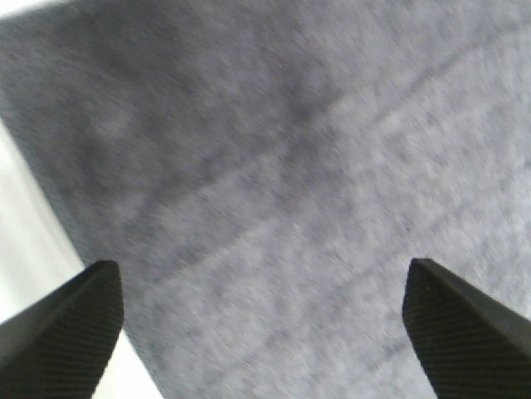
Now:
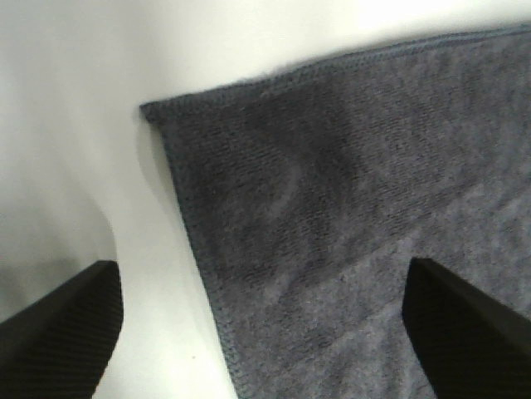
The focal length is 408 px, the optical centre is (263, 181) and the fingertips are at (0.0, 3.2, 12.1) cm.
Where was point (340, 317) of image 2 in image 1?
[210, 235]
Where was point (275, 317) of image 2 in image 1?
[136, 236]
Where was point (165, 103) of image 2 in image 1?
out of view
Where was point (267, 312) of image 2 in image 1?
[126, 231]
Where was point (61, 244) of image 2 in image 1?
out of view
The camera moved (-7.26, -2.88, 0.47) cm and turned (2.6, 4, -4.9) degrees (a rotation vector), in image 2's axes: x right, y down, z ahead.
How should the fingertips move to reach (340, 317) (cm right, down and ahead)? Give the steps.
Same point in image 1: (210, 235)
Lens distortion: small
With the camera's turn undone = (210, 235) rotated by (-2.6, -4, 4.9) degrees = (175, 249)
Parallax in x = 175 − 340 = -165 px
Pixels from centre = 175 − 263 = -88 px
Depth = (focal length × move right − pixels from centre × move ahead) / parallax = (408 × (-7.26) − (-88) × 0.47) / (-165) = (-2962.08 − (-41.36)) / (-165) = -2920.72 / (-165) = 17.7 cm
Right of the camera = (x − centre x) × depth / focal length = (340 − 263) × 17.7 / 408 = 3.3 cm
Down from the camera = (y − centre y) × depth / focal length = (317 − 181) × 17.7 / 408 = 5.9 cm
Offset = (right, down, depth) − fingertips = (3.3, 5.9, 17.7) − (0.0, 3.2, 12.1) = (3.3, 2.7, 5.6) cm
Is that point where the fingertips would close? no
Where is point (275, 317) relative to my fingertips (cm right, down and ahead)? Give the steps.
Same point in image 1: (136, 236)
Lens distortion: small
With the camera's turn undone = (136, 236) rotated by (-2.6, -4, 4.9) degrees = (98, 244)
Parallax in x = 98 − 275 = -177 px
Pixels from centre = 98 − 263 = -165 px
Depth = (focal length × move right − pixels from centre × move ahead) / parallax = (408 × (-7.26) − (-165) × 0.47) / (-177) = (-2962.08 − (-77.55)) / (-177) = -2884.53 / (-177) = 16.3 cm
Right of the camera = (x − centre x) × depth / focal length = (275 − 263) × 16.3 / 408 = 0.5 cm
Down from the camera = (y − centre y) × depth / focal length = (317 − 181) × 16.3 / 408 = 5.4 cm
Offset = (right, down, depth) − fingertips = (0.5, 5.4, 16.3) − (0.0, 3.2, 12.1) = (0.5, 2.2, 4.2) cm
Is that point where the fingertips would close? no
